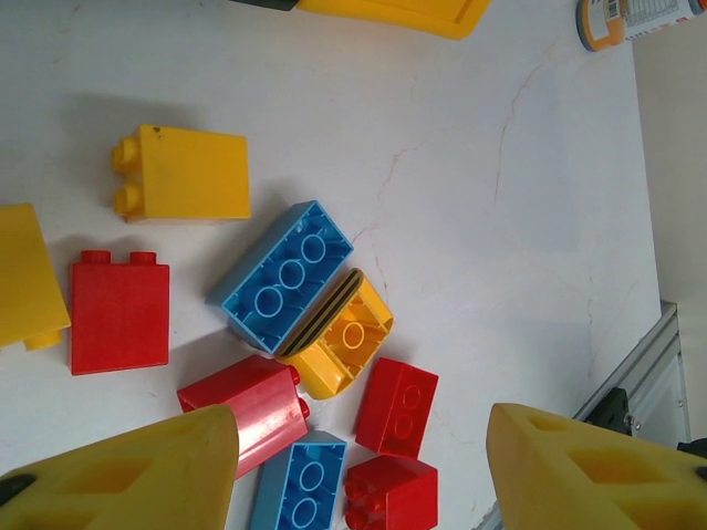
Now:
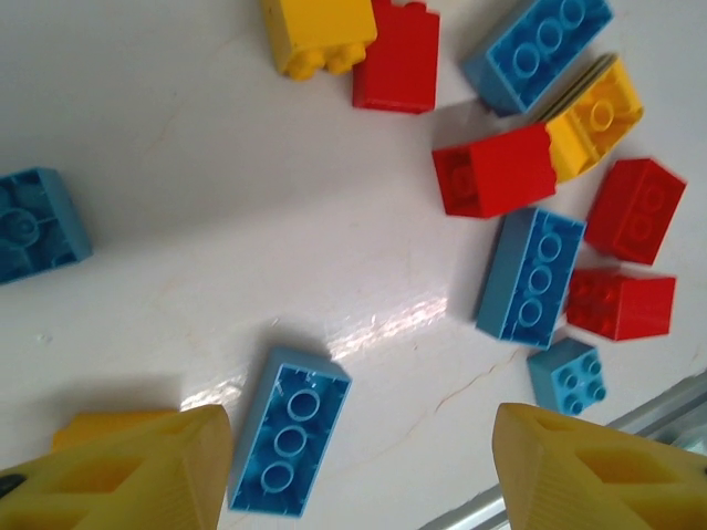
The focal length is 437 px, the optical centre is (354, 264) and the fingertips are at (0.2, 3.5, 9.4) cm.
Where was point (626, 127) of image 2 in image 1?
[378, 341]
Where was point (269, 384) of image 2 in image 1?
out of view
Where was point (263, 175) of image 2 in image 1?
out of view
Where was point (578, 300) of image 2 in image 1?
[354, 503]
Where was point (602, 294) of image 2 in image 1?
[371, 505]
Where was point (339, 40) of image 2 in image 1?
[25, 336]
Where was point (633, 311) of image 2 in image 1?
[400, 517]
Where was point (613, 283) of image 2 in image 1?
[380, 493]
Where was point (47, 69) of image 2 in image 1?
out of view
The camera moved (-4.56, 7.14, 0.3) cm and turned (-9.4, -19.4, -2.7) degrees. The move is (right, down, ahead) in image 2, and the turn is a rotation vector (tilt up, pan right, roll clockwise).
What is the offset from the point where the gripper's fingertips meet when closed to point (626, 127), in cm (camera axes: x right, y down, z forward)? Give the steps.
Match in image 1: (378, 341)
Lens distortion: small
With the camera's turn undone = (378, 341) rotated by (9.4, 19.4, 2.7) degrees = (532, 276)
Disparity in y = 276 - 127 = 149 px
Pixels from centre = 276 - 264 = 12 px
Depth = (focal length · move down - pixels from centre · move ahead) / disparity = (437 · 7.14 - 12 · 0.3) / 149 = (3120.18 - 3.6) / 149 = 3116.58 / 149 = 20.9 cm
Right of the camera ≈ 13.2 cm
Down from the camera ≈ -6.6 cm
From the fingertips = (right, down, depth) - fingertips = (13.2, -6.6, 20.9) - (0.2, 3.5, 9.4) = (13.0, -10.1, 11.5) cm
Would the fingertips close on that exact spot? no
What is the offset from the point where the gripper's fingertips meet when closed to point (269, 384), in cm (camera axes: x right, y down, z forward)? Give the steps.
Match in image 1: out of view, so can't triangulate
Depth ≈ 17.3 cm
Right of the camera = (x - centre x) · depth / focal length = (269 - 354) · 17.3 / 437 = -3.4 cm
Down from the camera = (y - centre y) · depth / focal length = (384 - 264) · 17.3 / 437 = 4.8 cm
From the fingertips = (right, down, depth) - fingertips = (-3.4, 4.8, 17.3) - (0.2, 3.5, 9.4) = (-3.6, 1.3, 7.9) cm
Would the fingertips close on that exact spot? no
